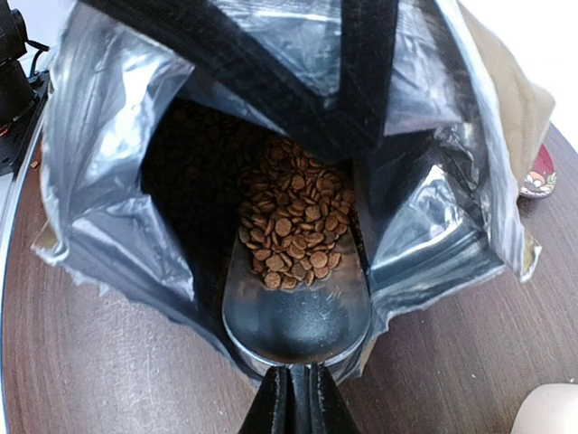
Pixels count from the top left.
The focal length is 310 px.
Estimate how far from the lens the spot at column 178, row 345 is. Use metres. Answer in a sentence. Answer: The camera sees the spot at column 178, row 345 at a depth of 0.162 metres.
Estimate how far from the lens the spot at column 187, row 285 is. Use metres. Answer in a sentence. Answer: The camera sees the spot at column 187, row 285 at a depth of 0.088 metres.
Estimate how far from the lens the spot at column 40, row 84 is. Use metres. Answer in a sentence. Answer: The camera sees the spot at column 40, row 84 at a depth of 0.288 metres.
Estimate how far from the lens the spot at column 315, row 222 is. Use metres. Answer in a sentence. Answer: The camera sees the spot at column 315, row 222 at a depth of 0.124 metres.
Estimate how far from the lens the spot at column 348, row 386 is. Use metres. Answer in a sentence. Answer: The camera sees the spot at column 348, row 386 at a depth of 0.157 metres.
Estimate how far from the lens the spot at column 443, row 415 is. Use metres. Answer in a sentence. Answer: The camera sees the spot at column 443, row 415 at a depth of 0.147 metres.
